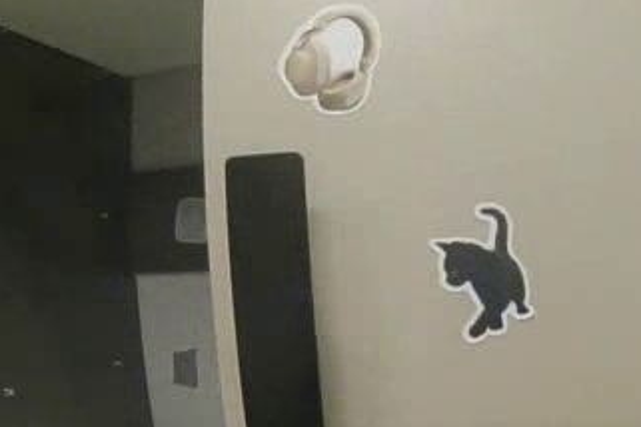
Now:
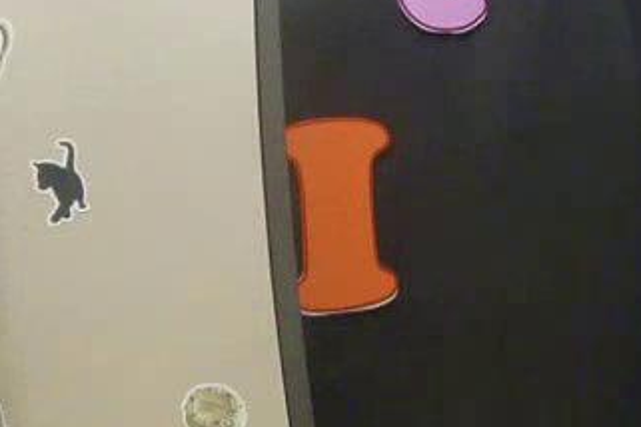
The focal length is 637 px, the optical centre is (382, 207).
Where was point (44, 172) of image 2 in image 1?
[457, 257]
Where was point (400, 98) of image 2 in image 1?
out of view
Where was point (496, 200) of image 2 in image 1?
out of view
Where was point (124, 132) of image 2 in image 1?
[580, 191]
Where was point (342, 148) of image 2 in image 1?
out of view
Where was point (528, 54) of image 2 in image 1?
out of view
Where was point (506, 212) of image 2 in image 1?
out of view
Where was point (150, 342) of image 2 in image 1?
out of view
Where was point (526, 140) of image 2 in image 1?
out of view
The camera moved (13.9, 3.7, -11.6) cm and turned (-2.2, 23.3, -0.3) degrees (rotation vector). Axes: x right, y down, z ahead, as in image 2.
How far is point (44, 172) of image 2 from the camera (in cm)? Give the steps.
Match in image 1: (457, 257)
Lens distortion: too large to triangulate
Estimated depth ≈ 36.6 cm
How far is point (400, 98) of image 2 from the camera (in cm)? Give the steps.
Match in image 1: out of view, so can't triangulate
Estimated depth ≈ 93.2 cm
